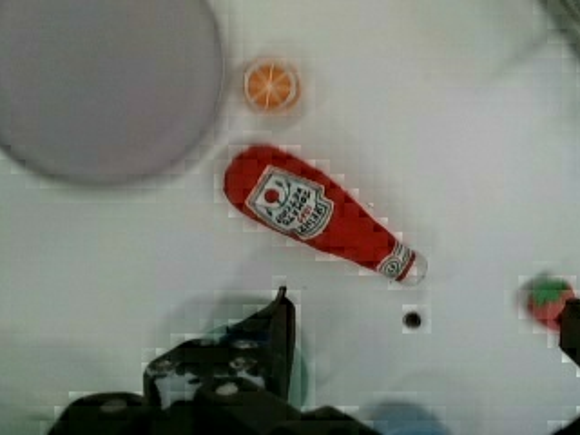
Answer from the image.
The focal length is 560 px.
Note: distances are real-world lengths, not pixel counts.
### Let me check the distance from the point at x=486, y=357 to the point at x=51, y=414.
It comes to 42.2cm.

### Could you work out the distance between the point at x=261, y=406 and the point at x=345, y=334?
Looks like 46.5cm.

### Distance of the point at x=327, y=357 from the lens?
54.9cm.

### Work out how far the point at x=345, y=334 is from the camera's viewpoint.
Looks like 54.9cm.

### what is distance between the point at x=327, y=357 and the point at x=316, y=212
Roughly 15.2cm in a straight line.

### Determine whether the point at x=261, y=406 or the point at x=544, y=232 is closer to the camera.
It looks like the point at x=261, y=406 is nearer.

### Judge whether the point at x=316, y=212 lies more than 110cm away from the camera. Write 1 for yes and 0 for no.
0

